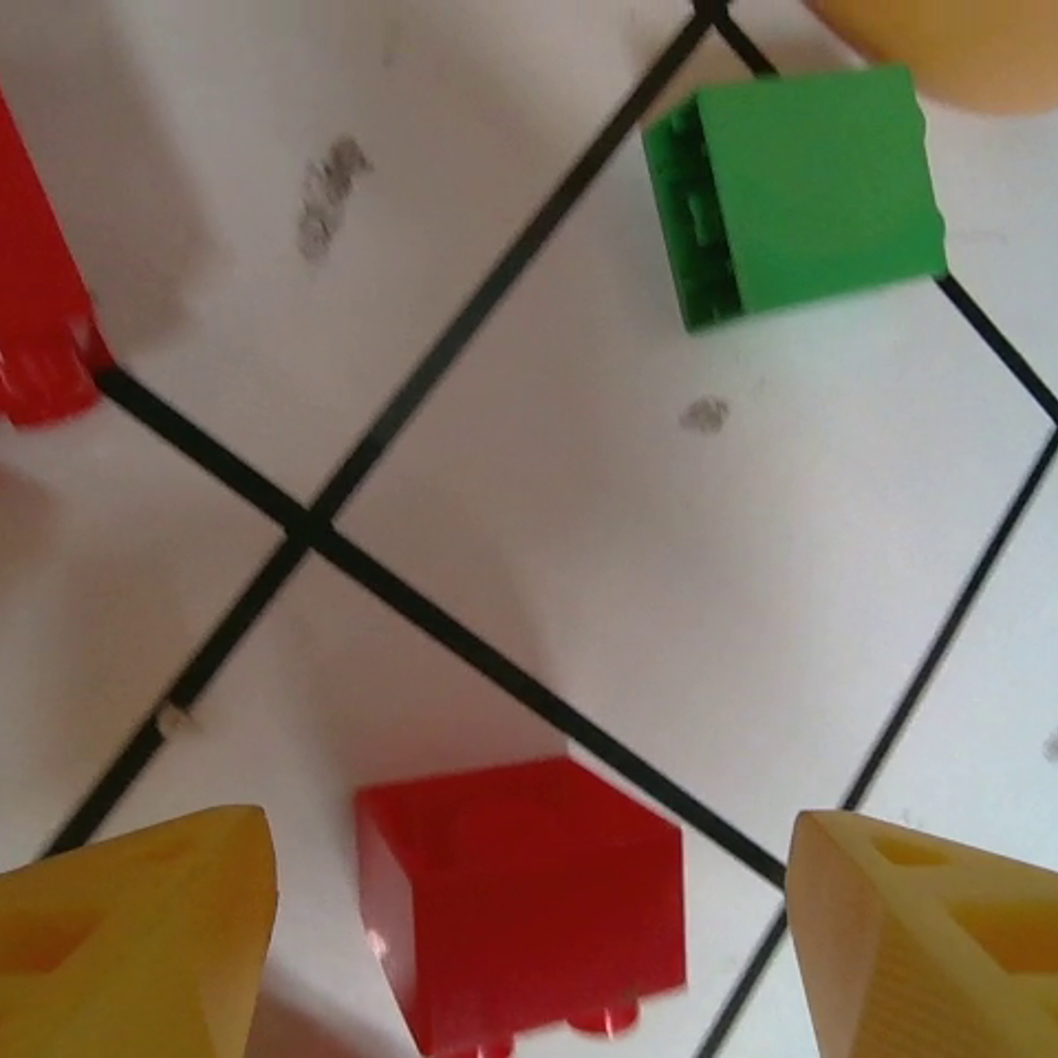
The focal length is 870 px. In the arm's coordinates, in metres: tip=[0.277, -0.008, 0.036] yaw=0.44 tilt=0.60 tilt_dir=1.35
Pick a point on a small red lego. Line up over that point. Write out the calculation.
Small red lego: pixel (519, 895)
Where the gripper would land: (528, 849)
Offset right in the image ~ -0.002 m
Offset up in the image ~ -0.005 m
Image right, in the arm's axes = (cos(yaw), sin(yaw)) = (cos(0.44), sin(0.44)) = (0.905, 0.426)
Image up, in the arm's axes = (-sin(yaw), cos(yaw)) = (-0.426, 0.905)
Move = offset right * image right + offset up * image up = -0.002 * (0.905, 0.426) + (-0.005) * (-0.426, 0.905) = (0.000, -0.005) m
New position = tip + move = (0.277, -0.008) + (0.000, -0.005) = (0.277, -0.013) m
Length of the move = sqrt(0.000**2 + (-0.005)**2) = 0.005 m
Lined up before the move (within 0.02 m)? 0.005 < 0.02, so yes
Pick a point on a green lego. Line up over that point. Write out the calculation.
Green lego: pixel (803, 192)
Where the gripper would land: (528, 849)
Offset right in the image ~ 0.046 m
Offset up in the image ~ 0.082 m
Image right, in the arm's axes = (cos(yaw), sin(yaw)) = (cos(0.44), sin(0.44)) = (0.905, 0.426)
Image up, in the arm's axes = (-sin(yaw), cos(yaw)) = (-0.426, 0.905)
Move = offset right * image right + offset up * image up = 0.046 * (0.905, 0.426) + 0.082 * (-0.426, 0.905) = (0.007, 0.094) m
New position = tip + move = (0.277, -0.008) + (0.007, 0.094) = (0.284, 0.086) m
Length of the move = sqrt(0.007**2 + 0.094**2) = 0.094 m
Lined up before the move (within 0.02 m)? 0.094 >= 0.02, so no
